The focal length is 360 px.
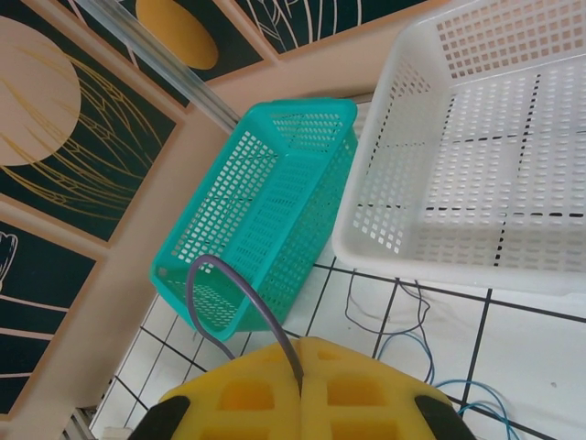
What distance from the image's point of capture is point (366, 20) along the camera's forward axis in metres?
0.52

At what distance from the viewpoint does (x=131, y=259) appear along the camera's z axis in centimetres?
78.5

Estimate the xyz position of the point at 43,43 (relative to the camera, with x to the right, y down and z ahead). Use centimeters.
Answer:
(-45.1, -32.6, 64.8)

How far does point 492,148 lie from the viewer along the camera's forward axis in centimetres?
42.4

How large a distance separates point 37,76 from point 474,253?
76.5cm

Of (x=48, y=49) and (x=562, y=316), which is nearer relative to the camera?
(x=562, y=316)

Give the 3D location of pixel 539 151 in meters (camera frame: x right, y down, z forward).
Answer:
(0.267, -0.078, 0.387)

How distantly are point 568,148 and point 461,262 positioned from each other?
0.16 metres

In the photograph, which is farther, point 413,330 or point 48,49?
point 48,49

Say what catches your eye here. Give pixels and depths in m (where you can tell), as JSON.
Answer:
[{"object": "dark cable", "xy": [189, 293]}, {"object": "white basket", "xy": [513, 182], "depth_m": 0.390}]

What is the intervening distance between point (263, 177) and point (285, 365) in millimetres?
605

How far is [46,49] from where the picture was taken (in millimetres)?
652

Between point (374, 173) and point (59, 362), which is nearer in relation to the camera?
point (374, 173)

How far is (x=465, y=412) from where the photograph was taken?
323 mm

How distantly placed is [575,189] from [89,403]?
0.90m

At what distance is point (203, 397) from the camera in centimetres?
6.4

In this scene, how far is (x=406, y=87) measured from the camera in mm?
450

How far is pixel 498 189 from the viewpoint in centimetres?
39.6
